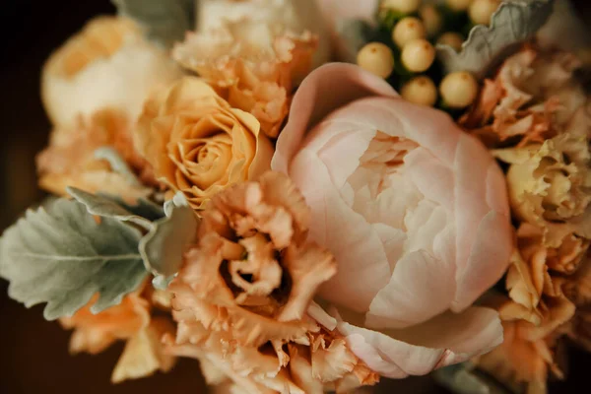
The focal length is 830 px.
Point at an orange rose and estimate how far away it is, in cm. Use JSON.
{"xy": [200, 141], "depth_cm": 28.9}
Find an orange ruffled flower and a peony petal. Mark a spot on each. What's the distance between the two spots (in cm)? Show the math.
Orange ruffled flower: at (251, 66), depth ≈ 28.7 cm
Peony petal: at (426, 343), depth ≈ 27.7 cm
Gap across the image ≈ 11.0 cm
Depth gap = 28.7 - 27.7 = 1.0 cm
Distance = sqrt(gap across the image^2 + depth gap^2) = sqrt(11.0^2 + 1.0^2) = 11.0 cm
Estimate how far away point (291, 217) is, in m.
0.245
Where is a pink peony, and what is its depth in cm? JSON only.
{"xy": [399, 221], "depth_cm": 27.7}
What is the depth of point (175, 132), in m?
0.289
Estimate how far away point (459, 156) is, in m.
0.278
